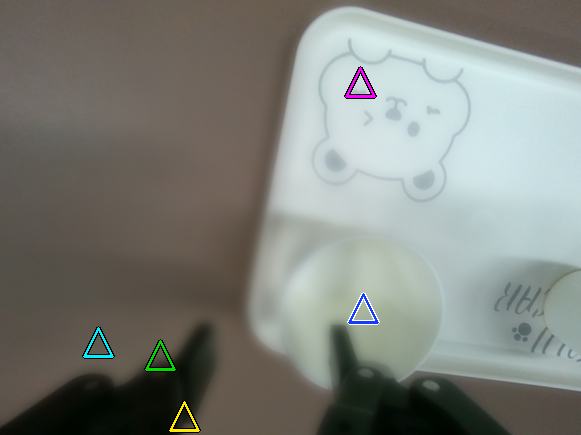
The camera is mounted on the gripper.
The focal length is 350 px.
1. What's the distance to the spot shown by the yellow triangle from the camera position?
4.7 inches
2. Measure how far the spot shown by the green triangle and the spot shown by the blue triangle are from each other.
5.5 inches
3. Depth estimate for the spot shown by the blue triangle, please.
8.7 inches
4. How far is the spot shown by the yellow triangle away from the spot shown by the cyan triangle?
5.7 inches
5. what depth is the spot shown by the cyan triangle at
9.2 inches
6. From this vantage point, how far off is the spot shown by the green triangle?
9.4 inches
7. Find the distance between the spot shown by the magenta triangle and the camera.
8.6 inches
